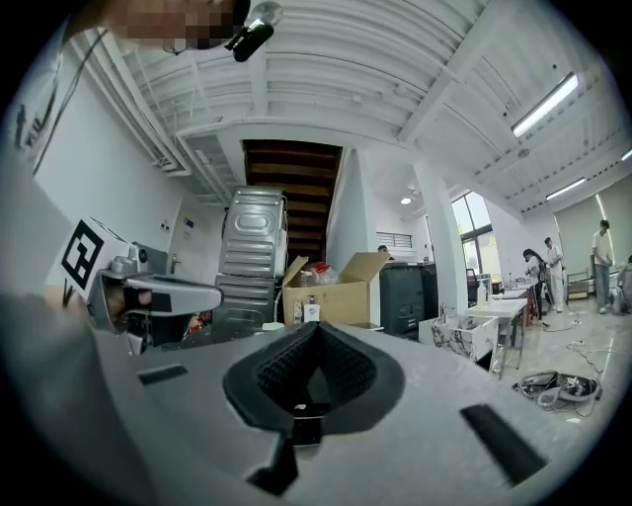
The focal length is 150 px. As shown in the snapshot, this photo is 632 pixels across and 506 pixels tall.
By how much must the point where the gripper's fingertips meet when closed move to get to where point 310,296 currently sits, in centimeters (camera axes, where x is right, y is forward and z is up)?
(-3.5, 76.9, -23.7)

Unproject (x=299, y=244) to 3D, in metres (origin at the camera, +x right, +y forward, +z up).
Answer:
(-0.353, 2.916, 0.091)

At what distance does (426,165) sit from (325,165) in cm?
132.4

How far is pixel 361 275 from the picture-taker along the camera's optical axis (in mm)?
1103

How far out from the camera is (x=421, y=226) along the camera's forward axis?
4841mm

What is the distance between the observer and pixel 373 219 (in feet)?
4.46

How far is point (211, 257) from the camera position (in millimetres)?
2936

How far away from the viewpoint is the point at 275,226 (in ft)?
4.11

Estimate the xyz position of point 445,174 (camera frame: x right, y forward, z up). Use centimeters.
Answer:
(168.7, 147.2, 98.4)

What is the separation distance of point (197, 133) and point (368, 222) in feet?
7.21

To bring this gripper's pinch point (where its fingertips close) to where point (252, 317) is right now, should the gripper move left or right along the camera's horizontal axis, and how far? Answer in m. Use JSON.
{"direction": "left", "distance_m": 0.504}

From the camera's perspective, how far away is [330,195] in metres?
2.17

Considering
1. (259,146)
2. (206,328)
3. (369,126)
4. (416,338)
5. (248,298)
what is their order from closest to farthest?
(206,328)
(248,298)
(416,338)
(369,126)
(259,146)

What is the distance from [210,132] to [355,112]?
5.494 ft

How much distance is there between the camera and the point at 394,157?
1630mm

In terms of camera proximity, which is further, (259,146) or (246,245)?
(259,146)

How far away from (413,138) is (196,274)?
4.22 meters

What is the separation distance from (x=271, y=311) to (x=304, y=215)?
70.70 inches

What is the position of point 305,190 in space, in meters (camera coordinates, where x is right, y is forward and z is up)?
(-0.177, 2.111, 0.873)

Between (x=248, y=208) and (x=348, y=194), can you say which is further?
(x=348, y=194)

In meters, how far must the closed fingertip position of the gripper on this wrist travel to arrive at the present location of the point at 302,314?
0.82

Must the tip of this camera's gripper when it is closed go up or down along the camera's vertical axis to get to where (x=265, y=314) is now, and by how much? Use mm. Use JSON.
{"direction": "down", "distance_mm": 462}

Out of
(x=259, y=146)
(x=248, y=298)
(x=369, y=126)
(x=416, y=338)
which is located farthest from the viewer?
(x=259, y=146)

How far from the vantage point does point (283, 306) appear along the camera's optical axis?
0.95 meters

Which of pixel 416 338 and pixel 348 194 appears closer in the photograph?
pixel 416 338

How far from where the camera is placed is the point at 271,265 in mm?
1177

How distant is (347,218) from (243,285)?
4.712ft
